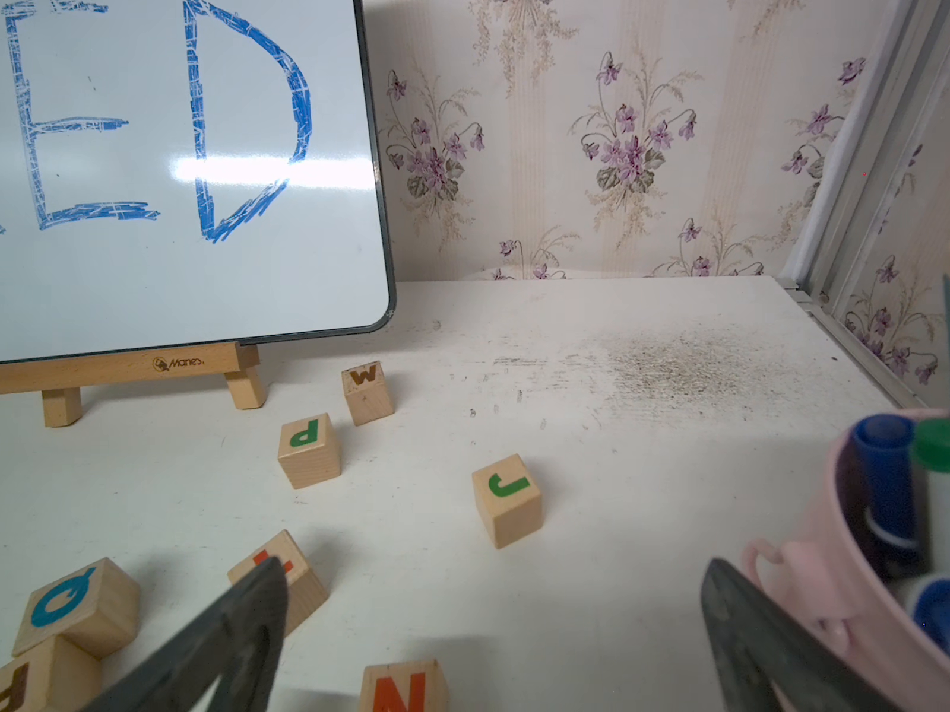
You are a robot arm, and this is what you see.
Q1. You're looking through the wrist camera. How would you move to aim straight at the pink cup at pixel (823, 584) (inches)? Tell me briefly.
A1. Shift 3.2 inches right and 0.2 inches down.

Q2. How far should the hand move laterally to line up with the white board at pixel (151, 194) (inches)? Tell me briefly.
A2. 9.8 inches left, roughly.

Q3. Which one, up or down in the camera frame, makes the tool point straight at the wooden block at pixel (87, 606)? Tell me briefly.
A3. Shift down, then it points at the wooden block at pixel (87, 606).

